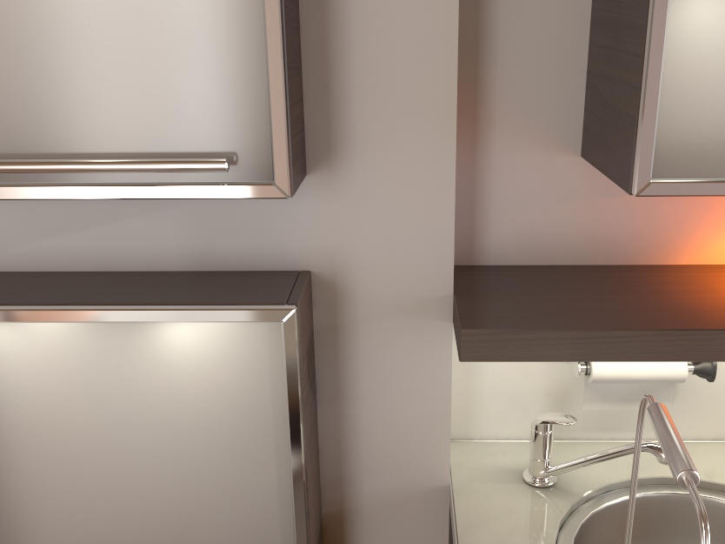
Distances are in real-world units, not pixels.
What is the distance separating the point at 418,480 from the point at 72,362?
0.60 meters

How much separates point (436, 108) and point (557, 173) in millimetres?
289

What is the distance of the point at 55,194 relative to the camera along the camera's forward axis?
103 centimetres

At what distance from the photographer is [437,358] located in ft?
4.12

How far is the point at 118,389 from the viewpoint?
3.68 feet

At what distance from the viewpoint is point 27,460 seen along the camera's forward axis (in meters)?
1.17

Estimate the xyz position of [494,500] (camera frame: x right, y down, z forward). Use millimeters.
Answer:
(222, 383, 1285)

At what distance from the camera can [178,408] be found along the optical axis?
113 cm

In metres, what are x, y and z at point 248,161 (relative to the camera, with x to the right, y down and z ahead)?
(-0.15, -0.14, 1.01)

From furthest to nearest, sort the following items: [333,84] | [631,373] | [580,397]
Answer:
1. [580,397]
2. [631,373]
3. [333,84]

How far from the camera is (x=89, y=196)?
40.5 inches

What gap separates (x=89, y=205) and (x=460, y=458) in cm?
78

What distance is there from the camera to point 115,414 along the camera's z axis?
114 cm

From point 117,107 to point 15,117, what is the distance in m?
0.13

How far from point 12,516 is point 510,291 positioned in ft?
2.79

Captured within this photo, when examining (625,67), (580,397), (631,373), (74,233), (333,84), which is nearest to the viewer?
(625,67)

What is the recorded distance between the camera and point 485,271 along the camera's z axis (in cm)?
133

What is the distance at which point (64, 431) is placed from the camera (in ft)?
3.77

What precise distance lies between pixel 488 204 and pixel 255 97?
19.7 inches

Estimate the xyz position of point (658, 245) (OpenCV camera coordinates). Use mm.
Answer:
(518, -46, 1332)

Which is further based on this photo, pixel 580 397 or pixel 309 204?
pixel 580 397

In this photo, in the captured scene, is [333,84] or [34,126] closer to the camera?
[34,126]

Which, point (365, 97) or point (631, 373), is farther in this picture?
point (631, 373)
